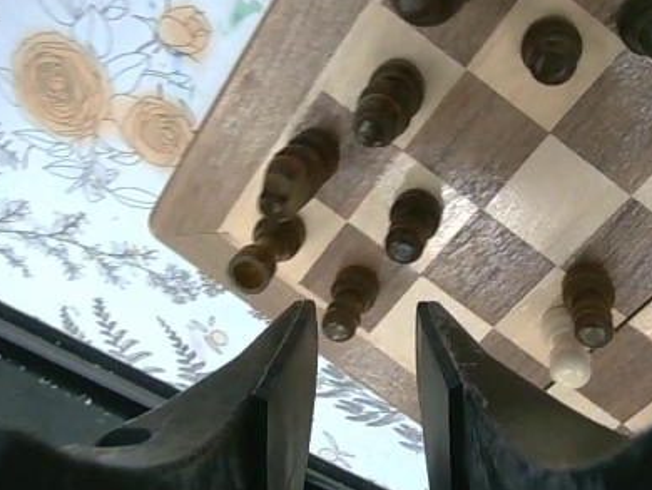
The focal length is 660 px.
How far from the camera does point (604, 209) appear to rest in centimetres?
18.6

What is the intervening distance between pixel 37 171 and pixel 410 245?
0.17 m

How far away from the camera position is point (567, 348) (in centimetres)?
18.6

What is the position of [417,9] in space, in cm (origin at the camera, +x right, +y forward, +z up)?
(1.8, 12.5, 4.6)

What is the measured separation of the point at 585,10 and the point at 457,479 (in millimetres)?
130

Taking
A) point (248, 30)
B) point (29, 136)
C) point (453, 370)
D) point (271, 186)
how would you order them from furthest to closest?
point (29, 136)
point (248, 30)
point (271, 186)
point (453, 370)

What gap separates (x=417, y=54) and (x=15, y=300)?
220 mm

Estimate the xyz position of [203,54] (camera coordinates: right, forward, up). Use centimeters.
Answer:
(-4.2, 22.6, 6.5)

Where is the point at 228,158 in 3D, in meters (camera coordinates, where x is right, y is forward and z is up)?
(-0.031, 0.213, 0.028)

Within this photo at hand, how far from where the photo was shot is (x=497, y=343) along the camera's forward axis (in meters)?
0.22

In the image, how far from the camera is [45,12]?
23.5cm

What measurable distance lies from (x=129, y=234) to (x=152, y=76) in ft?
0.22

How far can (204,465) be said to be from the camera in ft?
0.20

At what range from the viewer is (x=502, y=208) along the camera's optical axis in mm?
195

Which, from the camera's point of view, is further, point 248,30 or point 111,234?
point 111,234

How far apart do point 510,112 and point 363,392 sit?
140 millimetres

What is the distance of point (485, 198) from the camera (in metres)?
0.20

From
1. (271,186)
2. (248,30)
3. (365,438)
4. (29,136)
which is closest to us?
(271,186)

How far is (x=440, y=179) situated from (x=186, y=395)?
123 mm

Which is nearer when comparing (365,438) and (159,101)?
(159,101)

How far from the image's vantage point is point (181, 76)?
232 millimetres

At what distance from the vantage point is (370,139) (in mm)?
153
